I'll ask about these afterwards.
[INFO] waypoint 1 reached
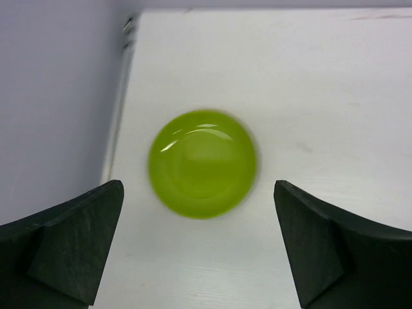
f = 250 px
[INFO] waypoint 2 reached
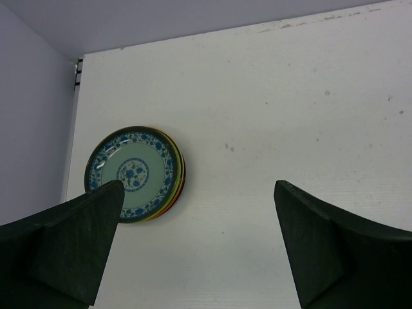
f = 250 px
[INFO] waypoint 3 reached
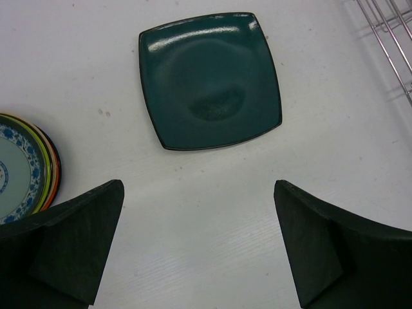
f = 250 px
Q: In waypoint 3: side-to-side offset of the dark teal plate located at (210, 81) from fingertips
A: right by 0.4 in
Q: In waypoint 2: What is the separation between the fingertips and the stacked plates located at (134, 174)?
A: approx. 10.4 in
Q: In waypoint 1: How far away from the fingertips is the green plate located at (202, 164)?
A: approx. 9.1 in
